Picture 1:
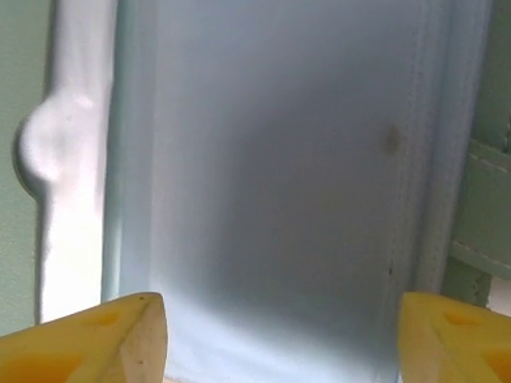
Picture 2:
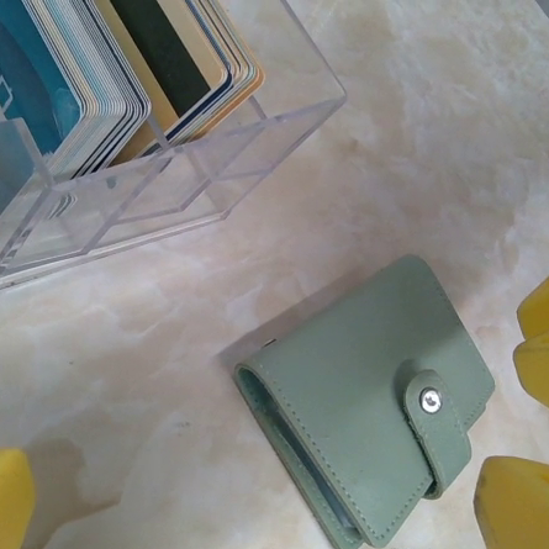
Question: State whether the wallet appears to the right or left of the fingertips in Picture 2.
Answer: right

